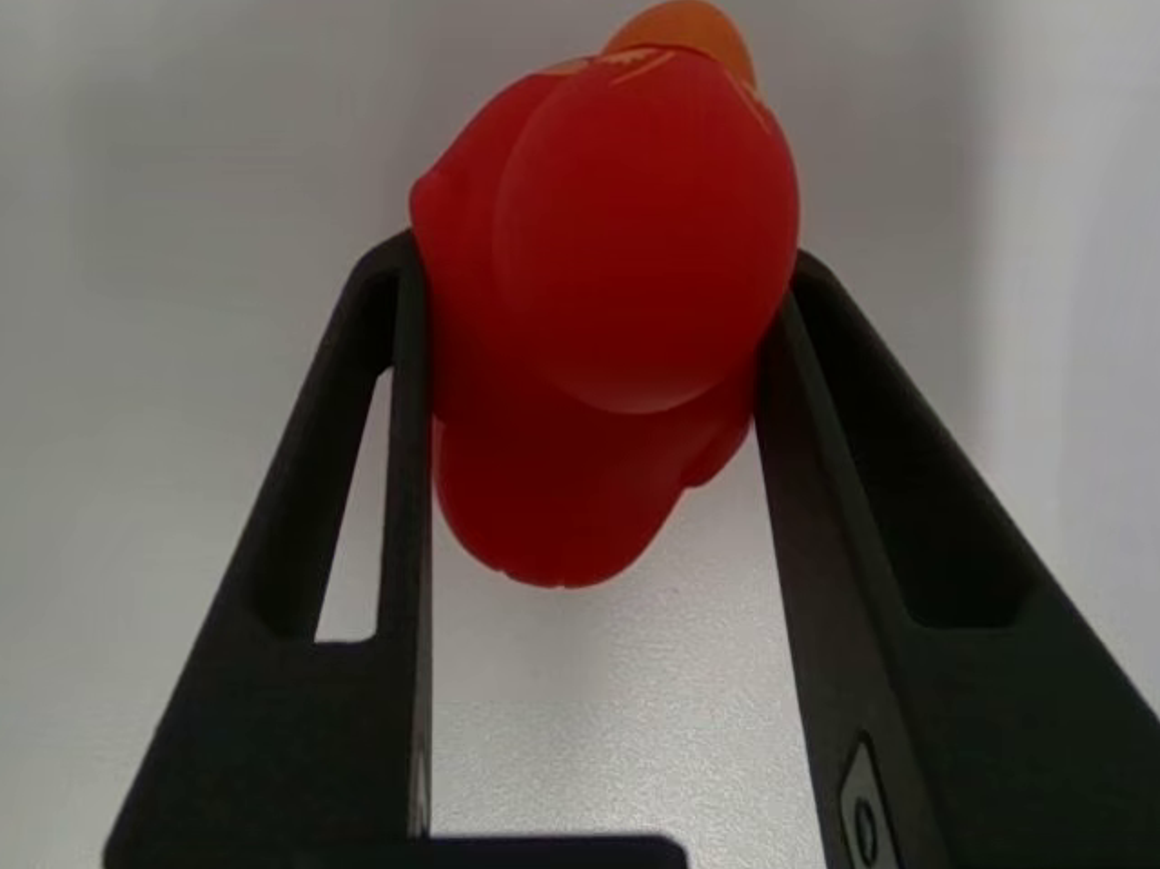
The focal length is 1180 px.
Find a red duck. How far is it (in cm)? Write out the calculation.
Location: (638, 254)
Opposite edges: (431, 311), (789, 279)
Size in pixels = √((789 − 431)² + (311 − 279)²) = 359 px
Physical size ≈ 3.3 cm
Depth = focal length × physical size / size in pixels = 1180 × 3.3 / 359 = 10.8 cm
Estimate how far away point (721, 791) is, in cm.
14.4
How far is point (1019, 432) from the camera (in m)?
0.144
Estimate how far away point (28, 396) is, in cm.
14.2
